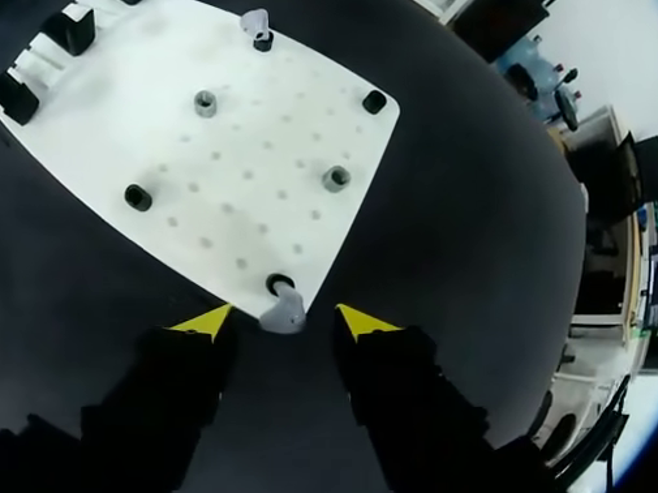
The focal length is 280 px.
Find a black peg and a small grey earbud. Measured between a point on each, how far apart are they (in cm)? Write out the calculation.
Black peg: pixel (280, 286), depth ~ 11.6 cm
Small grey earbud: pixel (280, 313), depth ~ 10.0 cm
Difference across the image ~ 0.6 cm
Depth difference = 11.6 - 10.0 = 1.6 cm
Distance = sqrt(difference across the image**2 + depth difference**2) = sqrt(0.6**2 + 1.6**2) = 1.7 cm
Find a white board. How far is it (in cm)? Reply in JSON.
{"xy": [218, 167], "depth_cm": 13.7}
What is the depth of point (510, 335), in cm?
16.8
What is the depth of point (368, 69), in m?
0.179
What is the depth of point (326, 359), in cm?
13.5
